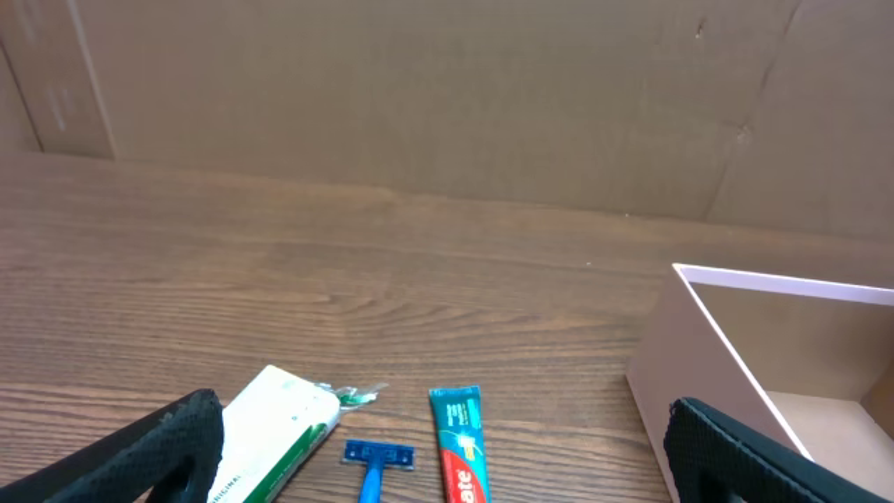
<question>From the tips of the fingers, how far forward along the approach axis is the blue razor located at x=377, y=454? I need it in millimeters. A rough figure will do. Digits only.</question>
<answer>112</answer>
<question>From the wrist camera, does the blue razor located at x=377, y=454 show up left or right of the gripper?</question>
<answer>left</answer>
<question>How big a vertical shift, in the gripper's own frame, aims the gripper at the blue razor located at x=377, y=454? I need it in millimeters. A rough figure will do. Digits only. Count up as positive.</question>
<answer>-147</answer>
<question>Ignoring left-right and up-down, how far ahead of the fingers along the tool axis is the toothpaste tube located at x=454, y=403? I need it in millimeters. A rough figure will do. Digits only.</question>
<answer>154</answer>
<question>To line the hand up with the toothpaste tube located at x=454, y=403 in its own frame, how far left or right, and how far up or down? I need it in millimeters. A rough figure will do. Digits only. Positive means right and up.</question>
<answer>[+4, -148]</answer>
